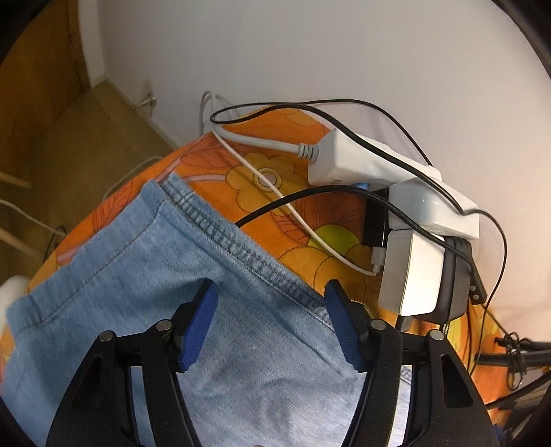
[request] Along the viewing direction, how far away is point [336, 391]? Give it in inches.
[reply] ~4.4 inches
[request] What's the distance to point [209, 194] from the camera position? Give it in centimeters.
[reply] ~16.7 centimeters
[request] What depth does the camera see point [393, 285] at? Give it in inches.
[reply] ~4.9 inches
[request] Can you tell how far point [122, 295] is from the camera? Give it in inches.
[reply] ~4.3 inches
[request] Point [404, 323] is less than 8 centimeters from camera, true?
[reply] no
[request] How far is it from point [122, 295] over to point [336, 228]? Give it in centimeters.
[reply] ~17.5 centimeters
